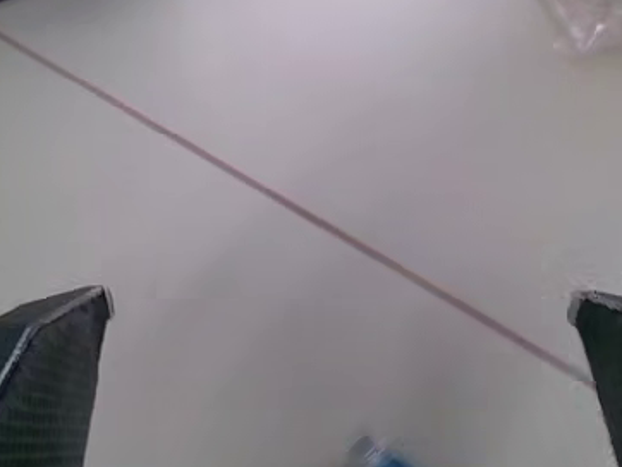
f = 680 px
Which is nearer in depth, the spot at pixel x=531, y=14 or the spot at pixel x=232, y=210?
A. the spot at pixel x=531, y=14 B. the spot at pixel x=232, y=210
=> B
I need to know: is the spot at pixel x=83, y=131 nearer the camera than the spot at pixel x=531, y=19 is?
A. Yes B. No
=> A
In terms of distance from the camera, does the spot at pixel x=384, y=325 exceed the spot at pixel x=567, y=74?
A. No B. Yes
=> A
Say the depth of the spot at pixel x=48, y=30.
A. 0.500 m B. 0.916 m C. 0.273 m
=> C
